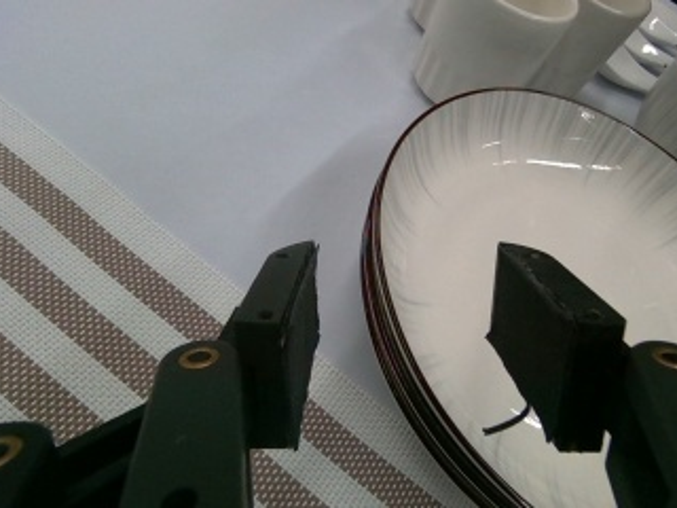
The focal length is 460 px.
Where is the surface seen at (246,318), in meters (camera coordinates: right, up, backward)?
(-0.014, -0.010, -0.074)

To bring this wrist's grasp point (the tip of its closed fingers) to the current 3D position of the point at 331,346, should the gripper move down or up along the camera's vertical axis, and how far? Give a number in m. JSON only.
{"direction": "down", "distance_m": 0.026}

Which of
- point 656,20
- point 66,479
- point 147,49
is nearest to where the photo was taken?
point 66,479

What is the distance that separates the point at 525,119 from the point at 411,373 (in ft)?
0.464

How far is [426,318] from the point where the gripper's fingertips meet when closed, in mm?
57

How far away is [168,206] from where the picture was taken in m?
0.183

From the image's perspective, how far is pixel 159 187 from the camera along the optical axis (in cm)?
18.6

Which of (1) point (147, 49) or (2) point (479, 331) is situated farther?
(1) point (147, 49)

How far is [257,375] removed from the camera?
0.246 ft

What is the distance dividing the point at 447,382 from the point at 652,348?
0.096 metres

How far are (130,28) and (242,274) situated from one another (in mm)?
142

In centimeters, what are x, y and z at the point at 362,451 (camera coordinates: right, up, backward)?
(0.8, -6.6, -15.3)

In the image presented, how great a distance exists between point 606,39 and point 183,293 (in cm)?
24.4

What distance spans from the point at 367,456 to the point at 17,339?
11.6 centimetres

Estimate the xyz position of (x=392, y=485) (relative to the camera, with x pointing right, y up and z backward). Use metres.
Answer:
(0.018, -0.076, -0.150)

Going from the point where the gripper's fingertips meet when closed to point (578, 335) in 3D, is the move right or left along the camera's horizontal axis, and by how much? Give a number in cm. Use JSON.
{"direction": "right", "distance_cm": 1.8}

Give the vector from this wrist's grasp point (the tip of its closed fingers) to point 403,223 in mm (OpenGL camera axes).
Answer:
(8, 19, -62)

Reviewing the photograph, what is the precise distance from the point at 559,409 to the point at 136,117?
0.196 m

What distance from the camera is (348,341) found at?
0.172 meters

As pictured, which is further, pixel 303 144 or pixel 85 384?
pixel 303 144

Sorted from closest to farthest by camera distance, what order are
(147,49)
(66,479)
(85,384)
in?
(66,479) → (85,384) → (147,49)

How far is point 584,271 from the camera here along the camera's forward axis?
8.03 inches

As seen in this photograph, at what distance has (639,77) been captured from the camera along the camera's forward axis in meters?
0.313

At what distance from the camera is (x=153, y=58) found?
0.722ft

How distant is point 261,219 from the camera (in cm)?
19.0

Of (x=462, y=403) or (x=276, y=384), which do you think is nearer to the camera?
(x=276, y=384)

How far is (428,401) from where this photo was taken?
0.119 m
